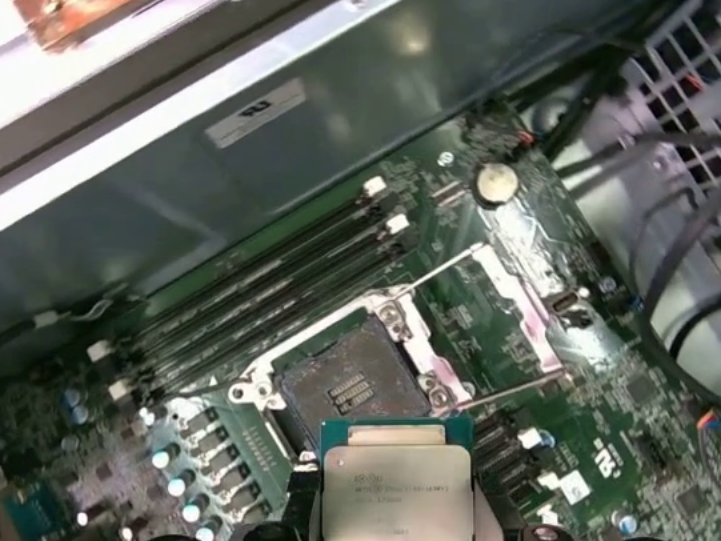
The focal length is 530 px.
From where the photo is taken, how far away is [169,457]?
0.808 ft

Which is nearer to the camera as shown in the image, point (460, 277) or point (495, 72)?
point (495, 72)

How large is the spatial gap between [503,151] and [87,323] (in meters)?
0.217

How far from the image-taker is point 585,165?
0.279 m

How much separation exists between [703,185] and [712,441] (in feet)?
0.419

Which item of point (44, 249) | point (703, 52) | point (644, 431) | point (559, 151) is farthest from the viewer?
point (559, 151)

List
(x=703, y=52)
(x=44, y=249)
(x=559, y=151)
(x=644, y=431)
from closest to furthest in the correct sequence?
(x=44, y=249) < (x=703, y=52) < (x=644, y=431) < (x=559, y=151)

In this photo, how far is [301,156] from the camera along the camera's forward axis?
8.16 inches

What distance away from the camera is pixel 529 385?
0.832 ft

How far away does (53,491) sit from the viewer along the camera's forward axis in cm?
25.0

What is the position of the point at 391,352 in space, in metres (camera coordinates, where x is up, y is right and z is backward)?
(-0.039, 0.015, -0.252)

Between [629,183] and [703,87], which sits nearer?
[703,87]

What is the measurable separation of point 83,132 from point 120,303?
6.17 inches

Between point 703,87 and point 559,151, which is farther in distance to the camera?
point 559,151

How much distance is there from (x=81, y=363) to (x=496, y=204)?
21.6 centimetres

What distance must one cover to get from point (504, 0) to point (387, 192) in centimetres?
10.5

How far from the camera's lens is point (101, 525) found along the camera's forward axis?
24.8cm

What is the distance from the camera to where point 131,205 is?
0.535ft

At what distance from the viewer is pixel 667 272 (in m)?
0.211

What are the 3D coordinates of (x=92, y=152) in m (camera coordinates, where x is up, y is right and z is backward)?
(0.025, -0.056, -0.112)

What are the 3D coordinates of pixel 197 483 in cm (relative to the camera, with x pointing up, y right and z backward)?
(-10.1, -7.7, -24.9)

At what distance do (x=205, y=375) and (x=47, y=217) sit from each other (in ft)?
0.492

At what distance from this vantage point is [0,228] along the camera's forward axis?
11.1 cm
